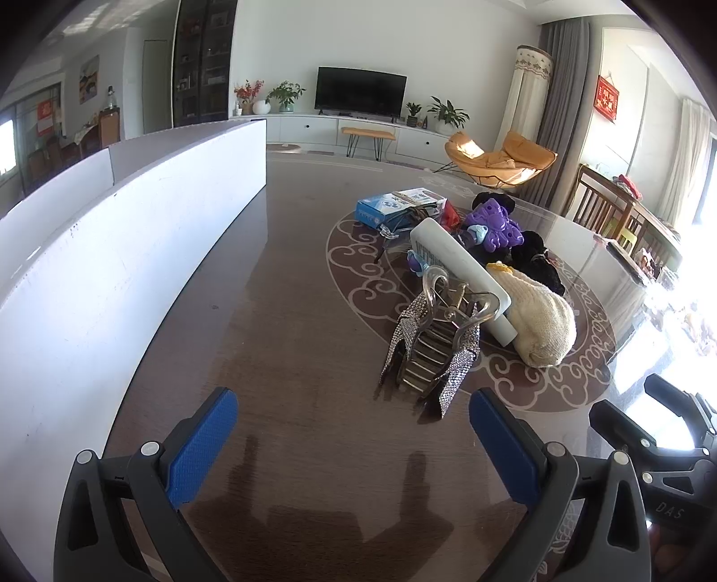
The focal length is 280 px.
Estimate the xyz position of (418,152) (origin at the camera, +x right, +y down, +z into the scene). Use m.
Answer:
(0.652, -1.523, 2.326)

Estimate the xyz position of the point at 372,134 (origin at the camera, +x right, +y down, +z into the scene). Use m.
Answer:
(0.179, -1.567, 2.108)

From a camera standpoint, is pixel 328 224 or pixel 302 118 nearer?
pixel 328 224

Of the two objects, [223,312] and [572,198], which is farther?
[572,198]

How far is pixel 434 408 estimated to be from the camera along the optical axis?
0.459 ft

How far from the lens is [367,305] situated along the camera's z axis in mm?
192

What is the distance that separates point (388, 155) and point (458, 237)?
261.5cm

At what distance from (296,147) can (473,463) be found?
2.827 meters

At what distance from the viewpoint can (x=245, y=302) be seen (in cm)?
18.1

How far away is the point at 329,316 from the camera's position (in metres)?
0.181

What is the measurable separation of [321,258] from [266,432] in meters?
0.149

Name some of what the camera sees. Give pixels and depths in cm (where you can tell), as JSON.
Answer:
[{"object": "white tube", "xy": [457, 269], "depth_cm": 15.8}, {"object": "long white box", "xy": [112, 269]}, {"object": "rhinestone bow", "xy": [430, 354]}, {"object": "cream knitted pouch", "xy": [542, 318], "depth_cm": 15.6}, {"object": "blue box", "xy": [395, 206]}]

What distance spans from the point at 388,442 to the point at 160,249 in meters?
0.177

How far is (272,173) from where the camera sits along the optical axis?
0.388 m

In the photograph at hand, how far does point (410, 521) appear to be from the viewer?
9.5 cm

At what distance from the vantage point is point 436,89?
1967 mm

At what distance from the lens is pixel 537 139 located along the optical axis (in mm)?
1818

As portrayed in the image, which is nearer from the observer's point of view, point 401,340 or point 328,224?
point 401,340
